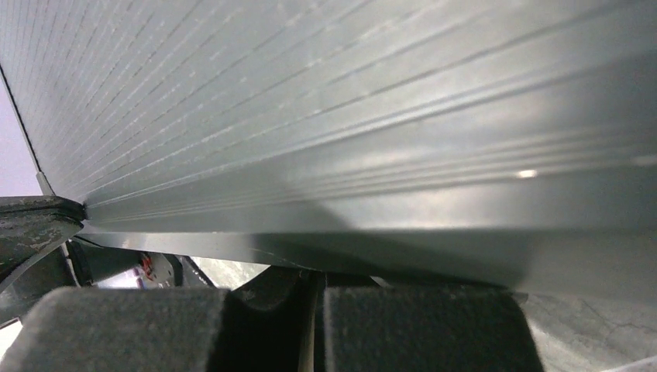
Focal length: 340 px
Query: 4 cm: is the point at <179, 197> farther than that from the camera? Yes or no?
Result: yes
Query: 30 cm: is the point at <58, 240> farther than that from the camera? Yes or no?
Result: no
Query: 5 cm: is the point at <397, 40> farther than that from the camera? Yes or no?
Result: no
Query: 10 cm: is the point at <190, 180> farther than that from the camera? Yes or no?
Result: no
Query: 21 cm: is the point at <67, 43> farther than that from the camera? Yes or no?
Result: no
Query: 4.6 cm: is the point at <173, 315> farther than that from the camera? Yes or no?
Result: no
